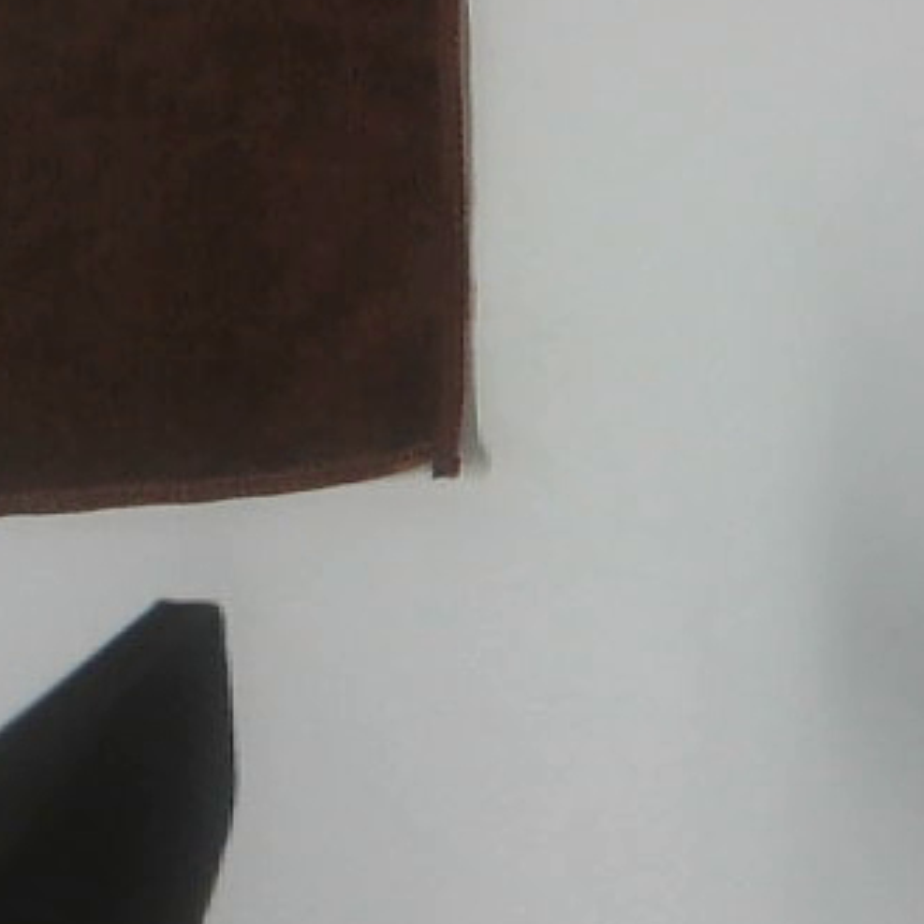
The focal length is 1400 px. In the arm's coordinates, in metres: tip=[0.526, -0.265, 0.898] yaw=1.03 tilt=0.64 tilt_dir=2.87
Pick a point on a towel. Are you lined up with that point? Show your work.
Towel: at (88, 102)
Where the gripper would land if lowered vertically: (727, 694)
Gap right in the image ≈ -0.146 m
Gap up in the image ≈ 0.134 m
Image right, in the arm's axes = (cos(yaw), sin(yaw)) = (cos(1.03), sin(1.03)) = (0.515, 0.857)
Image up, in the arm's axes = (-sin(yaw), cos(yaw)) = (-0.857, 0.515)
Move = gap right * image right + gap up * image up = -0.146 * (0.515, 0.857) + 0.134 * (-0.857, 0.515) = (-0.190, -0.056) m
New position = tip + move = (0.526, -0.265) + (-0.190, -0.056) = (0.336, -0.321) m
Distance to move = sqrt((-0.190)^2 + (-0.056)^2) = 0.198 m
Lined up (within 0.02 m)? 0.198 >= 0.02, so no
